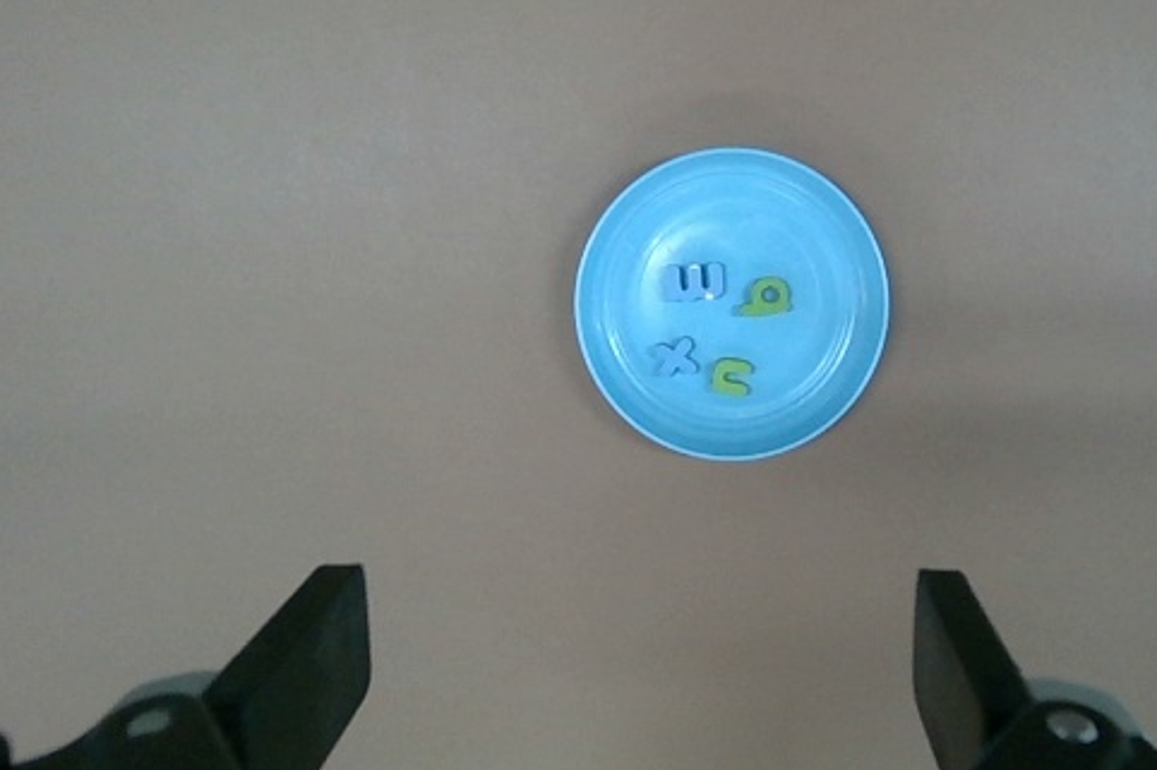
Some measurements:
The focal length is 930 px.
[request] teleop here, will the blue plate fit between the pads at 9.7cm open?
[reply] No
